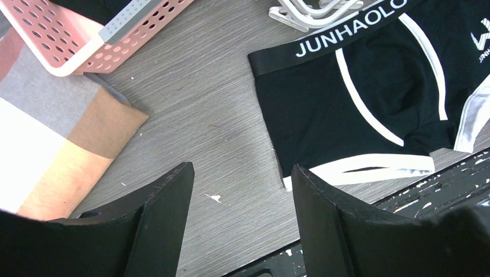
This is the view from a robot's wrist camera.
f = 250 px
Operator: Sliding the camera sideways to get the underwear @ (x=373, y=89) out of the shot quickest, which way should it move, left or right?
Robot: left
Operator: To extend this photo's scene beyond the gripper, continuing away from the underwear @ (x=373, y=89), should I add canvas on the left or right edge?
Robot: left
